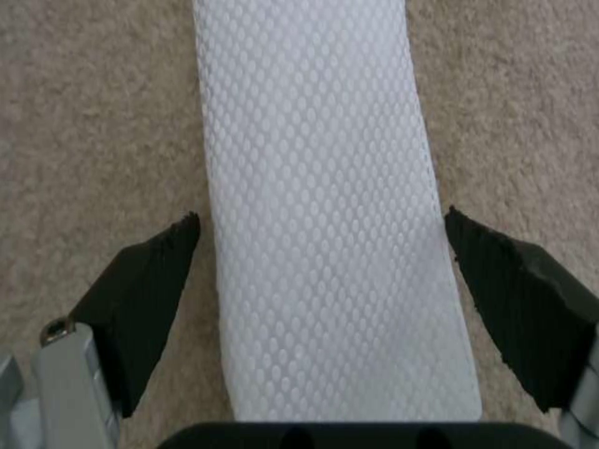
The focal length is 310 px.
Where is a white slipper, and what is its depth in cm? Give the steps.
Position in the image: (325, 206)
Edges: (213, 220), (438, 201)
Apparent size = √((438 - 213)² + (220 - 201)²) = 226 px
Actual size ≈ 10.1 cm
Depth = focal length × actual size / apparent size = 310 × 10.1 / 226 = 13.9 cm
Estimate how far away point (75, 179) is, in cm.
11.7
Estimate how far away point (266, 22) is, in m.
0.125
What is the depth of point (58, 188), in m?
0.115
